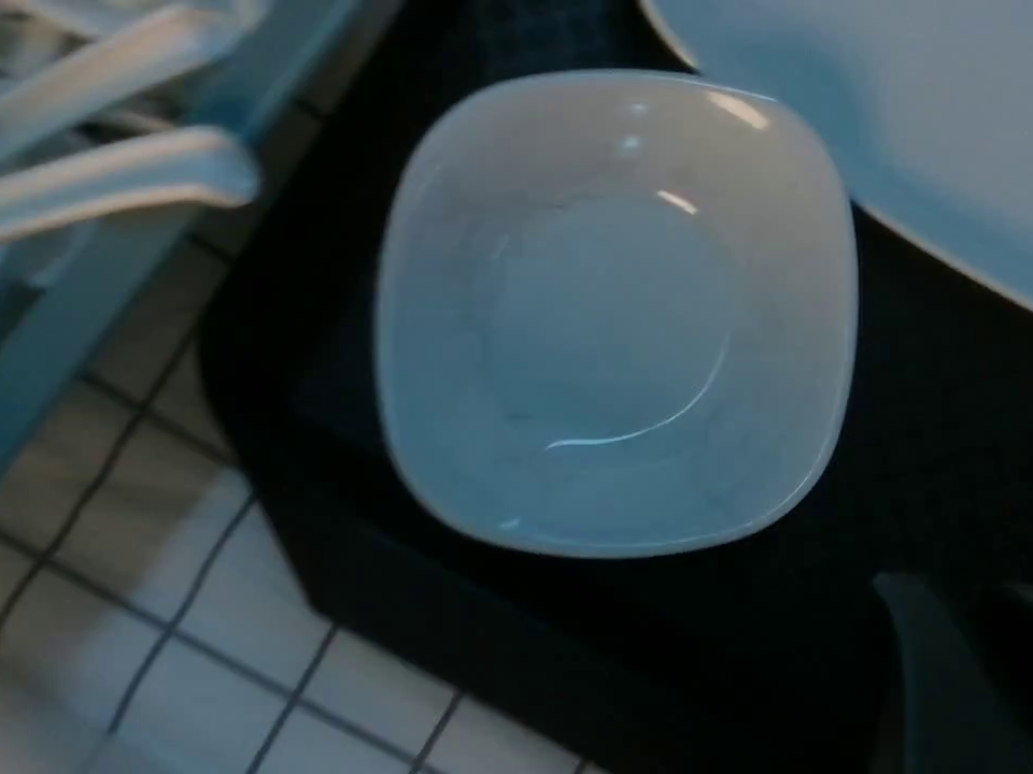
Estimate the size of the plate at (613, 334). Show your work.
Physical size ≈ 12.9 cm
Opposite edges: (606, 557), (624, 71)
Size in pixels = sqrt((624 - 606)^2 + (557 - 71)^2) = 486 px
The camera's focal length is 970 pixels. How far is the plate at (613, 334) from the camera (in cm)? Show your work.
Depth = focal length * physical size / size in pixels = 970 * 12.9 / 486 = 25.7 cm
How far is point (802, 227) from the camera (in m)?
0.270
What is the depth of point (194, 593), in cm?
26.8
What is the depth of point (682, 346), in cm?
28.1
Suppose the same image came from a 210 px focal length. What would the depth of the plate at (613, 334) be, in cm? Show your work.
Depth = focal length * physical size / size in pixels = 210 * 12.9 / 486 = 5.6 cm
